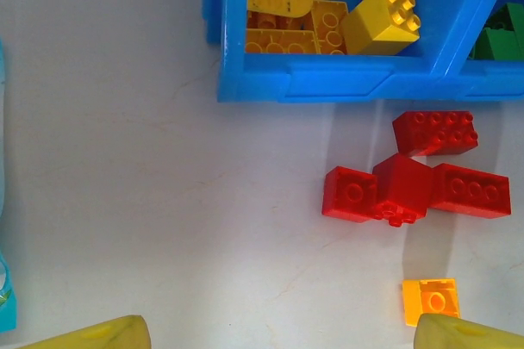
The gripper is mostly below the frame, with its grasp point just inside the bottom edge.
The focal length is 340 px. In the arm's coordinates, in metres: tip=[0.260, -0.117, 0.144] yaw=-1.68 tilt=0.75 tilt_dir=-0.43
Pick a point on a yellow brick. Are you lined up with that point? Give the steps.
Yellow brick: pixel (382, 26)
Where the gripper would land if it went straight down: (223, 312)
Error right in the picture ≈ 0.089 m
Error up in the picture ≈ 0.179 m
Picture right, in the arm's axes = (cos(yaw), sin(yaw)) = (cos(-1.68), sin(-1.68)) = (-0.109, -0.994)
Picture up, in the arm's axes = (-sin(yaw), cos(yaw)) = (0.994, -0.109)
Move = error right · picture right + error up · picture up = 0.089 · (-0.109, -0.994) + 0.179 · (0.994, -0.109) = (0.168, -0.108) m
New position = tip + move = (0.260, -0.117) + (0.168, -0.108) = (0.428, -0.225) m
Length of the move = √(0.168² + (-0.108)²) = 0.200 m
Lined up (within 0.02 m)? 0.200 ≥ 0.02, so no
